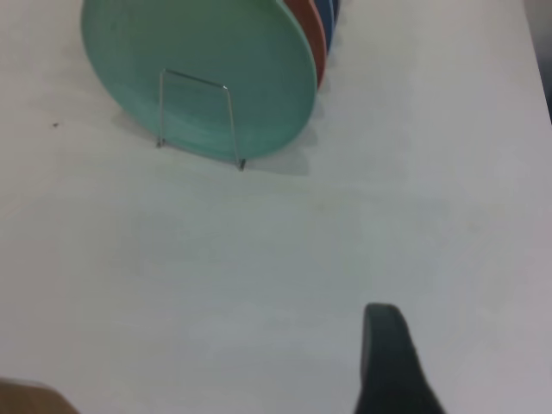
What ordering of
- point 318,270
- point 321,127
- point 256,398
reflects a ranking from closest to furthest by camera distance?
1. point 256,398
2. point 318,270
3. point 321,127

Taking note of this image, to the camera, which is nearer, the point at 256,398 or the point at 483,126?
the point at 256,398

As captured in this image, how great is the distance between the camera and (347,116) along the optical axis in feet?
1.837

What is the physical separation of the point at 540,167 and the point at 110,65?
43.4cm

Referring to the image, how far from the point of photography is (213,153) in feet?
1.692

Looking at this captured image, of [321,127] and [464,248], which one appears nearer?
[464,248]

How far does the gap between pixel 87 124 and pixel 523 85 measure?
1.577 feet

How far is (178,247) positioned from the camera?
46.4 centimetres

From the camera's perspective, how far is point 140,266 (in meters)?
0.452

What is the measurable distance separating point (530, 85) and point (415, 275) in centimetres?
29.5

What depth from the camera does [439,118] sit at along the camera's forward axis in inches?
22.39

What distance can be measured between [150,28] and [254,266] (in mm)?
223

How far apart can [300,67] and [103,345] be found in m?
0.273

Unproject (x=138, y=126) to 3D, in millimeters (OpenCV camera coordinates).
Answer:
(-133, -86, 529)

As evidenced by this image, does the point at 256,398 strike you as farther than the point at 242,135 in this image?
No

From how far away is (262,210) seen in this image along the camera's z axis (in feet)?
1.609

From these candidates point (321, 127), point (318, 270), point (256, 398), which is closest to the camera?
point (256, 398)

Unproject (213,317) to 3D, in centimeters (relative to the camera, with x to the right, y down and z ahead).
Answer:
(-4.8, 8.8, 43.3)

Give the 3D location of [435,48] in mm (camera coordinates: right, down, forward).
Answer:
(193, -193, 625)

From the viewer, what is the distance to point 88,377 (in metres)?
0.402

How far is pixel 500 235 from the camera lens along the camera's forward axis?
0.499 m

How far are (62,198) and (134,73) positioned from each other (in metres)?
0.131

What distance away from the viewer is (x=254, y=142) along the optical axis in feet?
1.660
